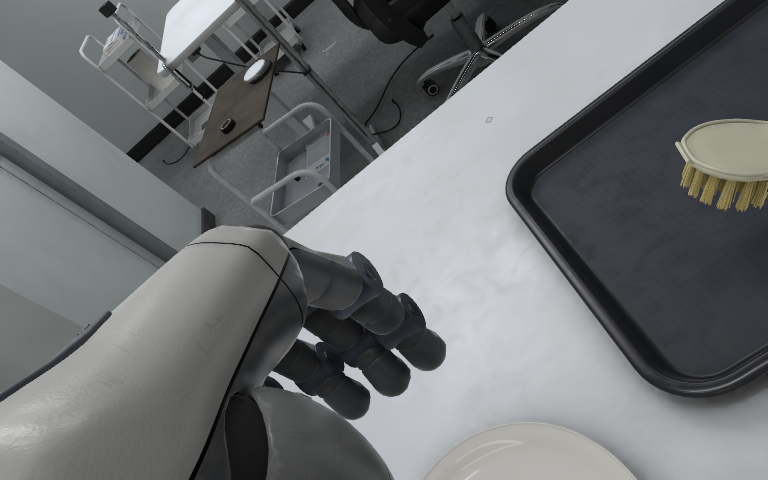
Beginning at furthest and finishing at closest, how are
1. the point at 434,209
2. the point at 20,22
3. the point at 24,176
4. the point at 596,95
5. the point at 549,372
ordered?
1. the point at 20,22
2. the point at 24,176
3. the point at 434,209
4. the point at 596,95
5. the point at 549,372

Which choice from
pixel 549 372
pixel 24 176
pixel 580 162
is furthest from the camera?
pixel 24 176

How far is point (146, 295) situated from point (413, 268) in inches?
20.68

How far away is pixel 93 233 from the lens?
2033 millimetres

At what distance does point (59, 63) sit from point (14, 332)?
8.878ft

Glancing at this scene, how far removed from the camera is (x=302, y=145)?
201.5 cm

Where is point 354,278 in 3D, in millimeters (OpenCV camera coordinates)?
(-9, 11, 172)

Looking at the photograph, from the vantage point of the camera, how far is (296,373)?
20.1 centimetres

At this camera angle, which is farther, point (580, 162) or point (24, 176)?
point (24, 176)

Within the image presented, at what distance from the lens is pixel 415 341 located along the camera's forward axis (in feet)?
0.645

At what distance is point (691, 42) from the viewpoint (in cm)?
54.8

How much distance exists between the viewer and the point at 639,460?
386mm

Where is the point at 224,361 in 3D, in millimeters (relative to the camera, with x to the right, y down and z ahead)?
(-27, 20, 98)

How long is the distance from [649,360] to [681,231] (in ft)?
0.385

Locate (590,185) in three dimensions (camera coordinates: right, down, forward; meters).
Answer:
(0.190, -0.050, 0.540)

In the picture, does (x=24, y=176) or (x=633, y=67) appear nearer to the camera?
(x=633, y=67)

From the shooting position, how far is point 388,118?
239.7 cm

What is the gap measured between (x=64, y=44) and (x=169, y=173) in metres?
1.049

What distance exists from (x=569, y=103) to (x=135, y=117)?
400.0cm

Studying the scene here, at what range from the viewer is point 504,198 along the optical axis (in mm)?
604

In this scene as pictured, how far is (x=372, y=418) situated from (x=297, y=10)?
3.799 meters

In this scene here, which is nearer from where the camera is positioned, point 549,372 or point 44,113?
point 549,372

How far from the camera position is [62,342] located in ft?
5.658
